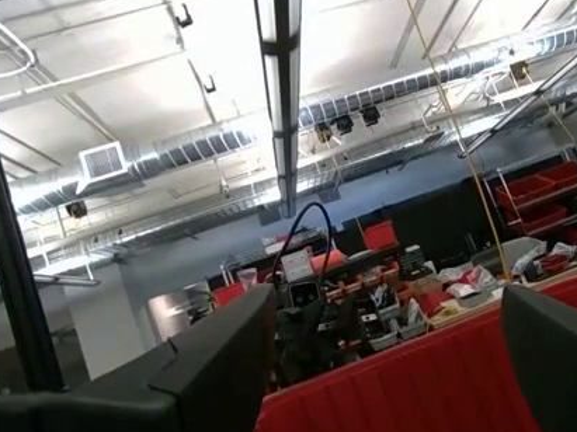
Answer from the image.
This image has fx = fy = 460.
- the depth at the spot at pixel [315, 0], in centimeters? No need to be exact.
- 309cm.
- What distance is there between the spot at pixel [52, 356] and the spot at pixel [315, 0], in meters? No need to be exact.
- 2.96m.
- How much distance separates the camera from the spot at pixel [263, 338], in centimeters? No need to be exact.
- 9cm.
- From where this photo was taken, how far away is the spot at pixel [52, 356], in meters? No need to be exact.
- 0.70m.
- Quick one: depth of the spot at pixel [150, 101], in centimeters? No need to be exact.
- 379cm.
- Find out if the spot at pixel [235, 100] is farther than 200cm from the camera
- Yes.
